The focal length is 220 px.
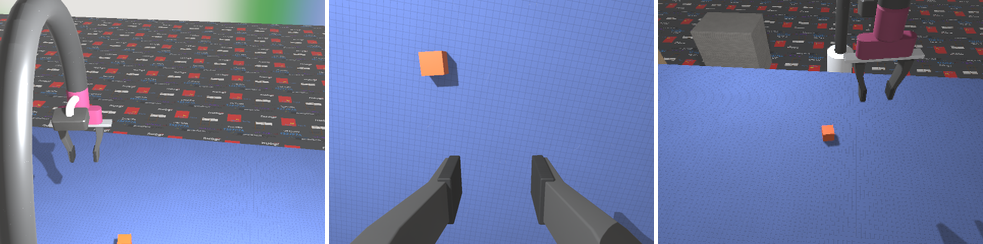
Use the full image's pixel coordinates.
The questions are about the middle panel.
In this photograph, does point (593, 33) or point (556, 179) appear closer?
point (556, 179)

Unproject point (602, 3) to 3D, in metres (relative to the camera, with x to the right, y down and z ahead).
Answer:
(0.135, -0.145, 0.271)

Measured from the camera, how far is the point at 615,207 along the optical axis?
0.347 meters

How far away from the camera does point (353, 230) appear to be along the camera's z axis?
1.209 feet

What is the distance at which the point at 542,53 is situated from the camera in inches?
11.33

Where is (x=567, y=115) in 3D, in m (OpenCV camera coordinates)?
(0.105, -0.008, 0.309)

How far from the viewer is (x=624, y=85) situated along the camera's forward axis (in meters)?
0.297

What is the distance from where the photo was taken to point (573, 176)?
33.4 cm

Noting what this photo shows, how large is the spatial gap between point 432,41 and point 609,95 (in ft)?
0.807

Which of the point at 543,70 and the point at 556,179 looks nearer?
the point at 556,179

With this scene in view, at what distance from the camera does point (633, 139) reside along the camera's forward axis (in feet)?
1.039

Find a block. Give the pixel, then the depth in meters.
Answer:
(433,63), 0.266 meters

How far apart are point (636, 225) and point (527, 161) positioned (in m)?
0.211

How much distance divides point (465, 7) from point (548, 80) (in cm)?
14.1

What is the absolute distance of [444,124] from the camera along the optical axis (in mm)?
316

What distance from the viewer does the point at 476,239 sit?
369 millimetres

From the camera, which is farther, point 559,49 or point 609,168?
point 609,168

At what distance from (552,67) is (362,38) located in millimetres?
250
